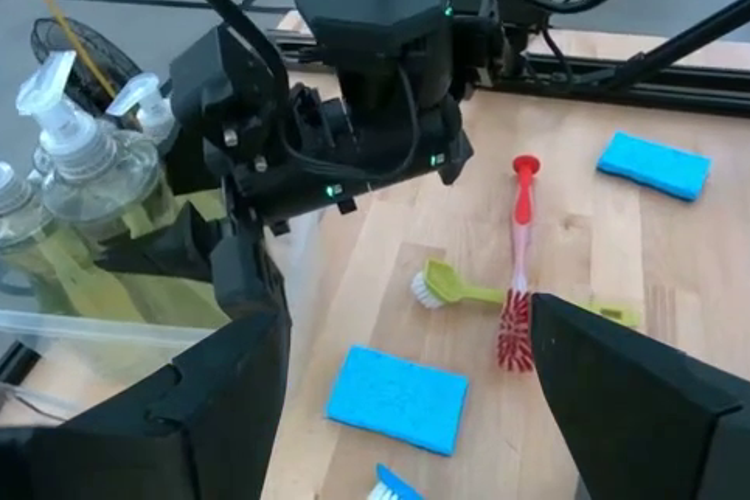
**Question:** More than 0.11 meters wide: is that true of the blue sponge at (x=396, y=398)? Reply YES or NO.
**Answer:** NO.

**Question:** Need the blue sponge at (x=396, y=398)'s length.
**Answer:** Roughly 10.4 centimeters.

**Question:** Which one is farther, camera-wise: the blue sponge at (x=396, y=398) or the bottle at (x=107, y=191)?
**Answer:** The blue sponge.

